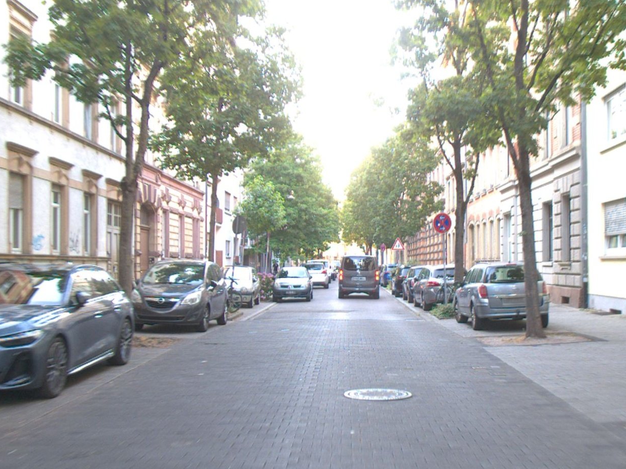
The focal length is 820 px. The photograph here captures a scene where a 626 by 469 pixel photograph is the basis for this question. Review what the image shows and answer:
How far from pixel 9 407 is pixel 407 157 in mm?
41155

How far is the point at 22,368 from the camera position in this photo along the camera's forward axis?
29.5ft

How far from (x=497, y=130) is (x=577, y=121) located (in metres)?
9.93

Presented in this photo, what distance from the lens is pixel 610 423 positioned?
7.51m

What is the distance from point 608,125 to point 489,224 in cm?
1839

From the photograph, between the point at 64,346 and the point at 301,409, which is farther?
the point at 64,346

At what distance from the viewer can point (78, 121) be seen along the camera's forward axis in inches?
964

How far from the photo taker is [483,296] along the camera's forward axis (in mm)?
17604

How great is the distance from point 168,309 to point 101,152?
1039cm

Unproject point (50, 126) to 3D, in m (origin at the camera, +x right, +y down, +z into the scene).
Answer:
(-6.91, -2.73, 22.23)

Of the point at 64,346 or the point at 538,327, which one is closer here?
the point at 64,346

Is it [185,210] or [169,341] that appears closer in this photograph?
[169,341]

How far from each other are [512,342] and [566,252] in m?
11.7

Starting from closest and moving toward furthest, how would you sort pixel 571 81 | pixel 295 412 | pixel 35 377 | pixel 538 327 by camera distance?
pixel 295 412, pixel 35 377, pixel 538 327, pixel 571 81

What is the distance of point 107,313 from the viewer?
11446 millimetres

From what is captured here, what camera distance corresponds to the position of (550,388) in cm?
953

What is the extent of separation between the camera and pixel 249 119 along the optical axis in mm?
23924

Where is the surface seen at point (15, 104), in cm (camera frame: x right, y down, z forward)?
(-695, -291, 1981)

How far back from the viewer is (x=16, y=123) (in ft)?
65.8

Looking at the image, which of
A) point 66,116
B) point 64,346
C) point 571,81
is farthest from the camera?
point 66,116

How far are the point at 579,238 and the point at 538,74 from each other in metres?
9.49

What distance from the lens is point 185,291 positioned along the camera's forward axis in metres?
18.1

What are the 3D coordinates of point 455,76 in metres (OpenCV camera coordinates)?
(3.86, -4.09, 22.07)
